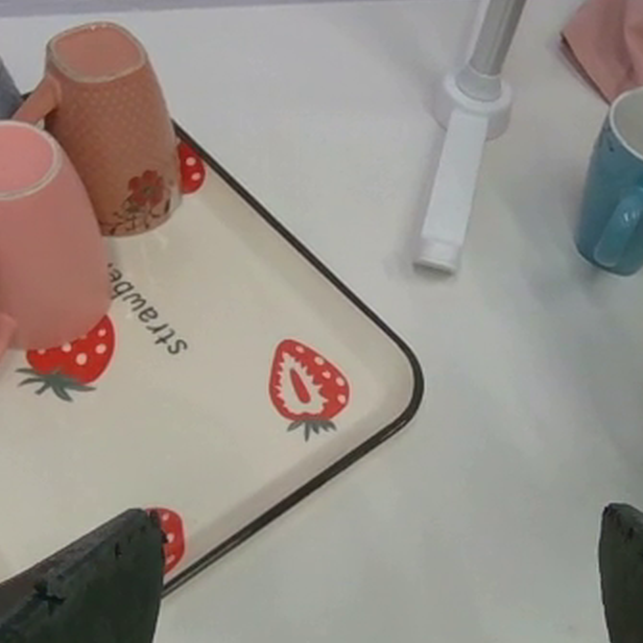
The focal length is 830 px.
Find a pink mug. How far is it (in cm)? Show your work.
Pixel: (22, 246)
Opposite edges: (12, 121), (33, 349)
Span in the image = sqrt((33 - 12)**2 + (349 - 121)**2) = 229 px
Real span ~ 12.0 cm
Depth = focal length * real span / span in the image = 830 * 12.0 / 229 = 43.5 cm
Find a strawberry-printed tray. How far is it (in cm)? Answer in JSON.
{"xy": [237, 382], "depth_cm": 47.6}
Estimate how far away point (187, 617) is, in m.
0.402
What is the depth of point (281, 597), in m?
0.415
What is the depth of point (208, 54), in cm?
63.2
